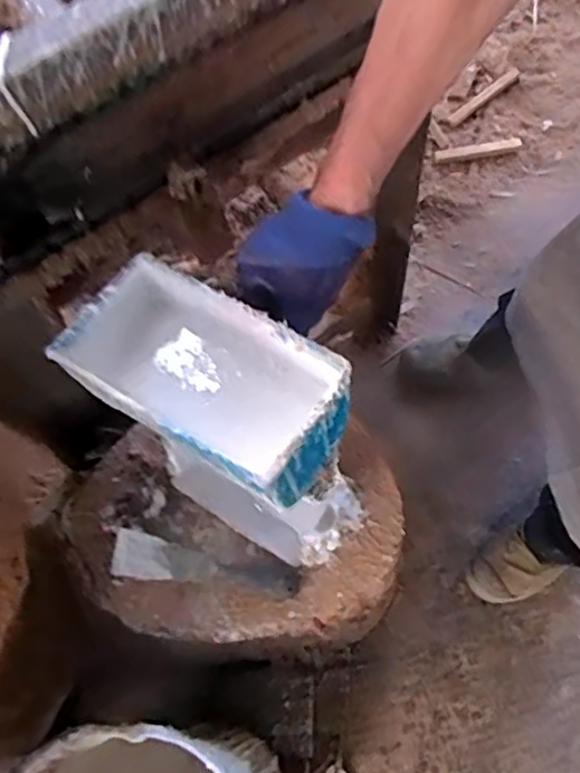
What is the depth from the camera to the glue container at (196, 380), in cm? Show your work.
Edge pixels: (90, 299), (337, 447)
Real span across the line of sight ≈ 20.5 cm
Apparent span = √((337 - 90)² + (447 - 299)²) = 288 px
Focal length ≈ 670 px
Depth = focal length · real span / apparent span = 670 · 20.5 / 288 = 47.7 cm
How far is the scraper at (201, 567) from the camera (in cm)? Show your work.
Edge pixels: (113, 550), (299, 577)
Real span across the line of sight ≈ 18.9 cm
Apparent span = √((299 - 113)² + (577 - 550)²) = 188 px
Depth = focal length · real span / apparent span = 670 · 18.9 / 188 = 67.4 cm
